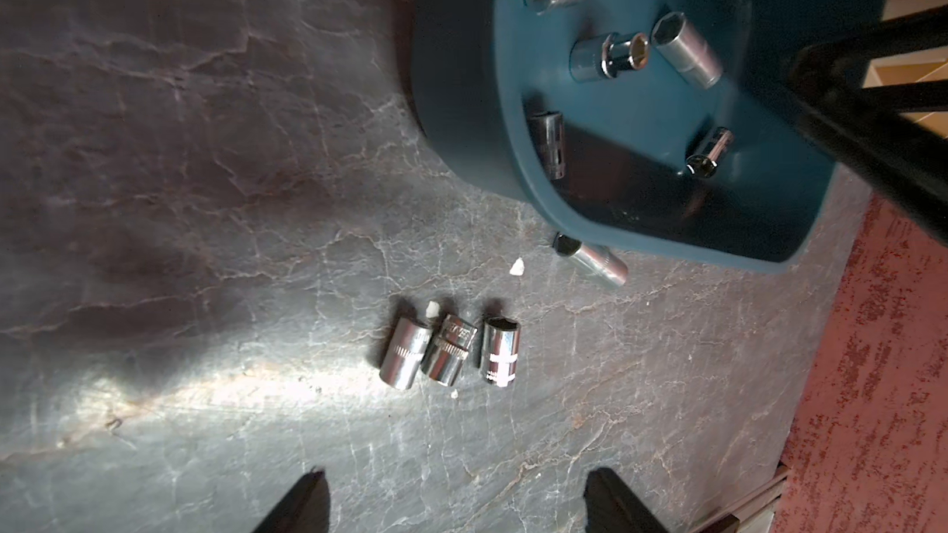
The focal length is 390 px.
Input: Suppose a calibration error shifted a marker from the chrome socket at (x=603, y=56) to the short socket at (x=412, y=333). In which direction is the shift, right or left?
Output: left
Input: Suppose the short socket at (x=412, y=333) stays put and the chrome socket at (x=603, y=56) is blown toward it. Would the chrome socket at (x=603, y=56) drift to the right in the photo?
Output: no
